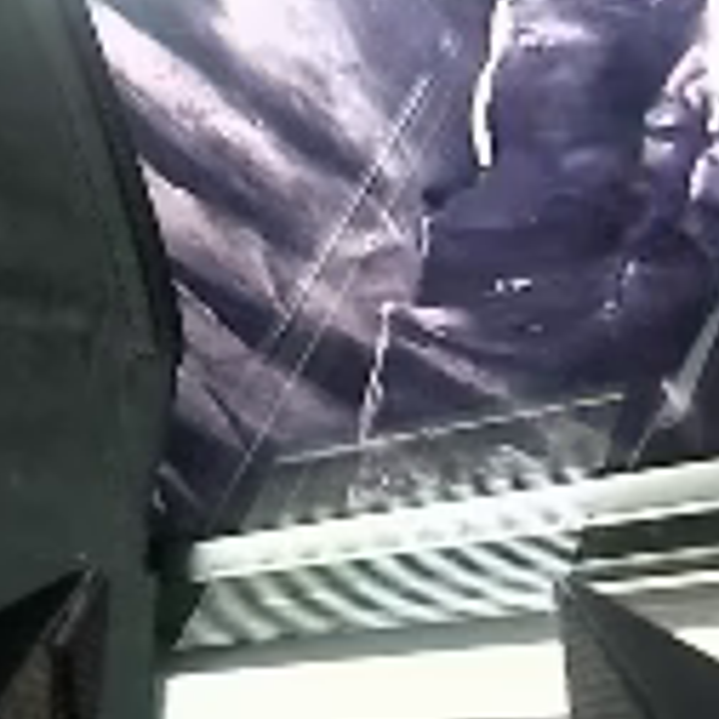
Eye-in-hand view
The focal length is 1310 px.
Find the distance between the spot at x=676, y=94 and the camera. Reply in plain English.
That's 22.7 centimeters.

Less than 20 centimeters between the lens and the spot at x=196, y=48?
no

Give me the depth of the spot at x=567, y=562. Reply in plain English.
Maybe 30.4 centimeters.

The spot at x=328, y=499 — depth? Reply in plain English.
Its depth is about 31.4 centimeters.

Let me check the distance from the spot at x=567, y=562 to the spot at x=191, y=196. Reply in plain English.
About 12.0 centimeters, straight-line.

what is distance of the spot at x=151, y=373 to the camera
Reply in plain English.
About 30.6 centimeters from the camera.

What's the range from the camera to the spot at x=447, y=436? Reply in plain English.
Estimated at 29.1 centimeters.

